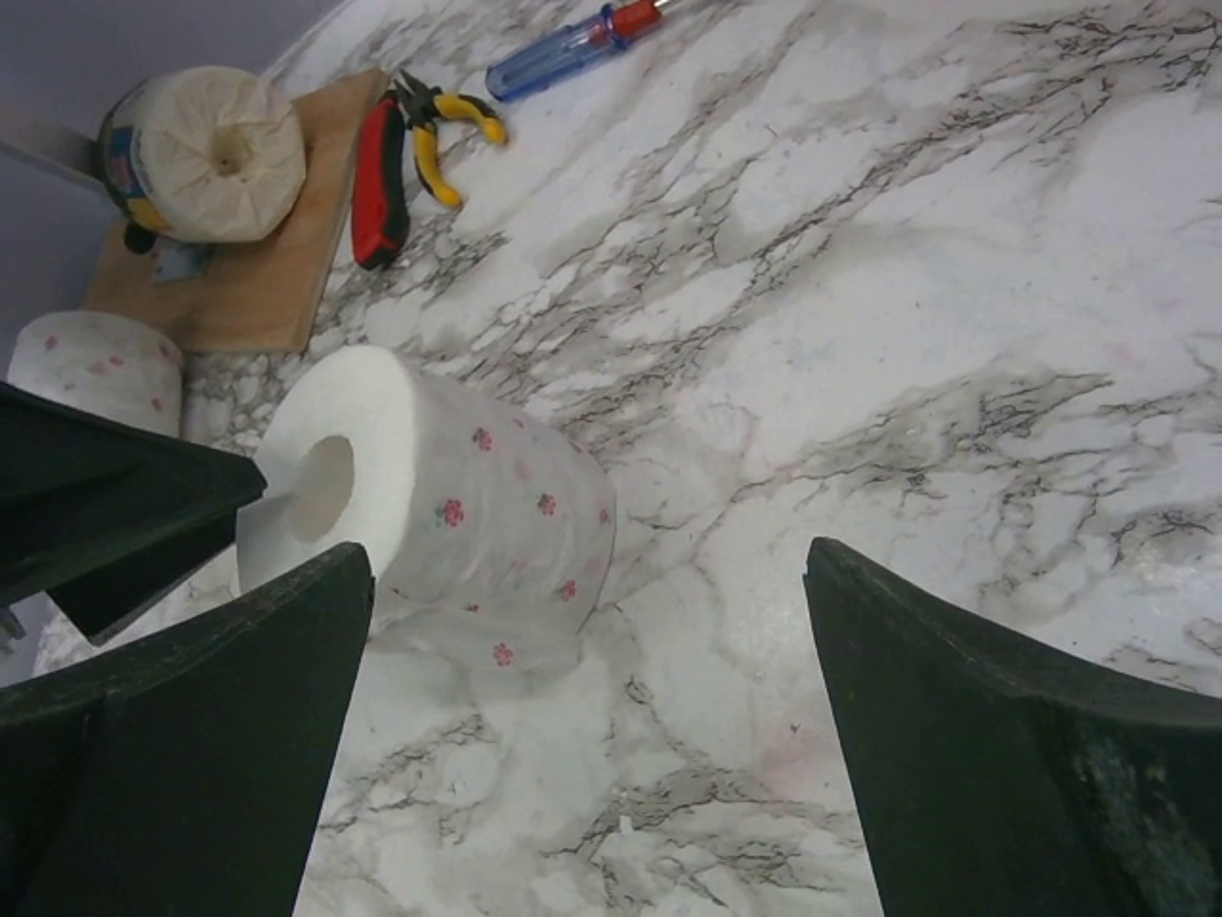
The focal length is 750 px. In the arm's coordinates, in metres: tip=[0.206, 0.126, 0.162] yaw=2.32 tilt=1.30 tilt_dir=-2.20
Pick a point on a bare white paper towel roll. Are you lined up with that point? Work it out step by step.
Bare white paper towel roll: at (482, 516)
Going straight down, the gripper lands at: (846, 640)
Error right in the image ≈ -0.095 m
Error up in the image ≈ 0.042 m
Image right, in the arm's axes = (cos(yaw), sin(yaw)) = (cos(2.32), sin(2.32)) = (-0.681, 0.732)
Image up, in the arm's axes = (-sin(yaw), cos(yaw)) = (-0.732, -0.681)
Move = error right × image right + error up × image up = -0.095 × (-0.681, 0.732) + 0.042 × (-0.732, -0.681) = (0.034, -0.098) m
Target = tip + move = (0.206, 0.126) + (0.034, -0.098) = (0.240, 0.028) m
Length of the move = √(0.034² + (-0.098)²) = 0.104 m
Lined up (within 0.02 m)? 0.104 ≥ 0.02, so no
